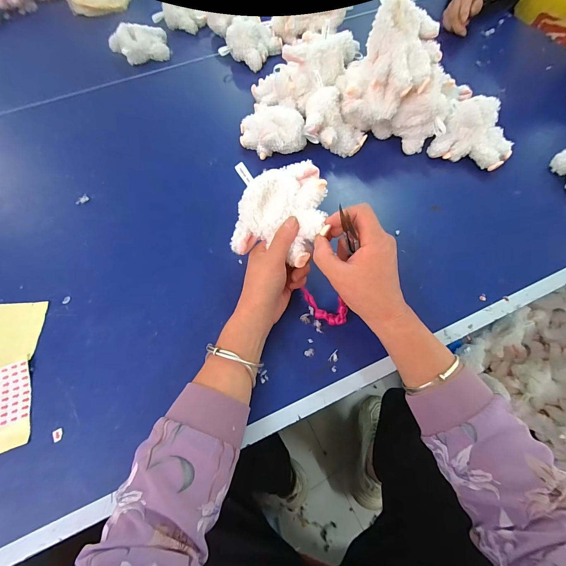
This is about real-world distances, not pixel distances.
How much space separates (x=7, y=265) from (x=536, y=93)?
0.989 meters

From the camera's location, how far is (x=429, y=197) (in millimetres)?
455

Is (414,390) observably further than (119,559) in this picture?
Yes

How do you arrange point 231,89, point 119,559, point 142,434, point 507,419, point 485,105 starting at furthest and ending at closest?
point 231,89, point 485,105, point 142,434, point 507,419, point 119,559

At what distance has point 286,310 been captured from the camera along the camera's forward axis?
378mm

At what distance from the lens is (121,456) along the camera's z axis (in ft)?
1.021

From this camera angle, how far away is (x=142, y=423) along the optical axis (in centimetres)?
32.3

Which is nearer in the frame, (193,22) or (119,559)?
(119,559)

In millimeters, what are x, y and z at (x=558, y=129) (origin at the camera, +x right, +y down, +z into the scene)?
(502, -279, 511)

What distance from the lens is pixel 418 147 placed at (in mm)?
484

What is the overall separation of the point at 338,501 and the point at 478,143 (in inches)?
33.63

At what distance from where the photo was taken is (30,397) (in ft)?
1.130

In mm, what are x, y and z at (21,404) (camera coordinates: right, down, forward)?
(-317, 147, 341)

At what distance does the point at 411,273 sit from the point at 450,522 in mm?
329

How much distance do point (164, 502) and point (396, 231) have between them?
0.425 metres

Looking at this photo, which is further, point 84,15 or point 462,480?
point 84,15

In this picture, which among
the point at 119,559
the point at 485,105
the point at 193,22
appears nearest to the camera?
the point at 119,559

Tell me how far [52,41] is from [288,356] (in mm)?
943

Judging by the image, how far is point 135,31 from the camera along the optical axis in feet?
2.007

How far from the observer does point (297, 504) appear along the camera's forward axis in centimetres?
73.0

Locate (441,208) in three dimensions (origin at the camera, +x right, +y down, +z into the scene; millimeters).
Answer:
(252, -118, 446)

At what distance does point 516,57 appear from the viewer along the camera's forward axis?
600 millimetres

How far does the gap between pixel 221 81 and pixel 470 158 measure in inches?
20.43
